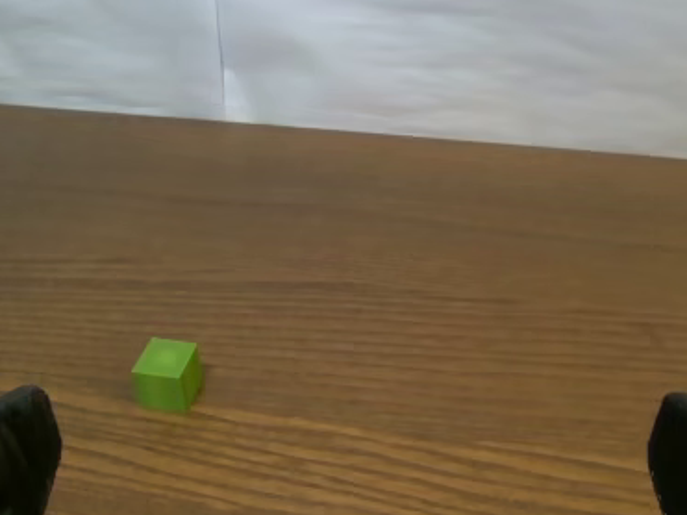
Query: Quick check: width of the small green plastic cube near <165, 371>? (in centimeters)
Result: Around 3.5 centimeters across.
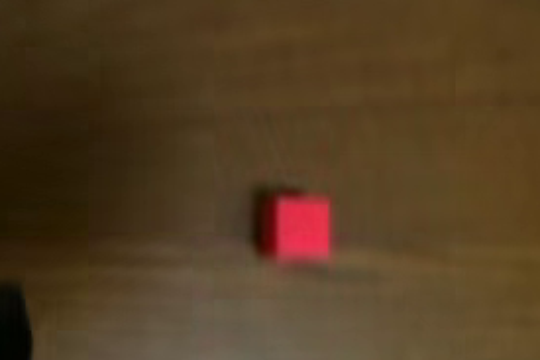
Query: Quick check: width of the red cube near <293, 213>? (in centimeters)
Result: Around 3.2 centimeters across.
